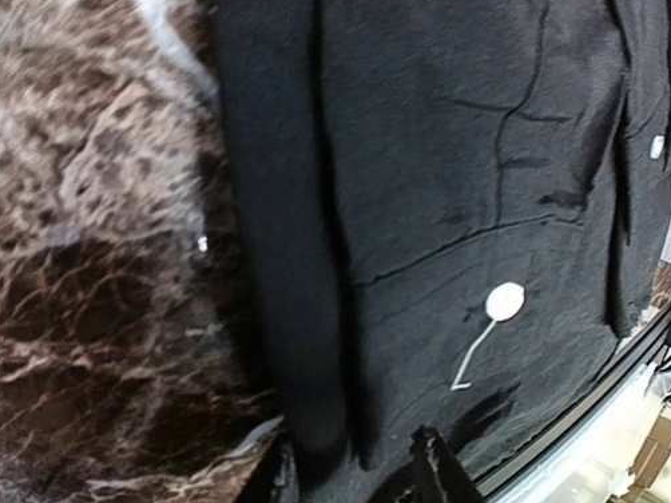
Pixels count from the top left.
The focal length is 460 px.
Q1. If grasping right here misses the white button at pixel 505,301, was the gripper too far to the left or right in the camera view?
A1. left

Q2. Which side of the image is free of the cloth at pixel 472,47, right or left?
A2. left

